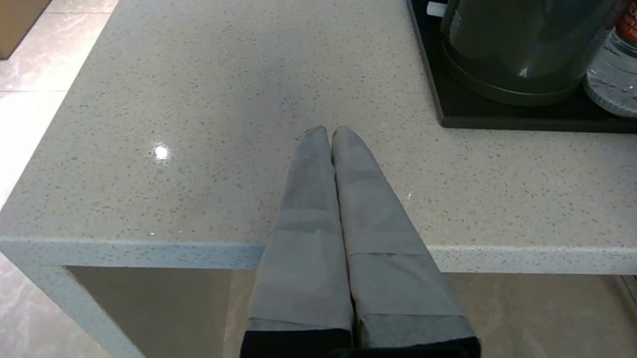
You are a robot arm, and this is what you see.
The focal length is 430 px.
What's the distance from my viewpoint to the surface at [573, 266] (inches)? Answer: 13.4 in
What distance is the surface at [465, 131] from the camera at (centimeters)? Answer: 39.8 cm
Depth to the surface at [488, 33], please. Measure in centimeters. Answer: 38.3 cm
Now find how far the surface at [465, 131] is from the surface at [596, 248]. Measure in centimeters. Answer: 13.6 cm
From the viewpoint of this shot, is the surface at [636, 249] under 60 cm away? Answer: yes
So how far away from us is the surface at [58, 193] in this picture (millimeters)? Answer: 332 mm
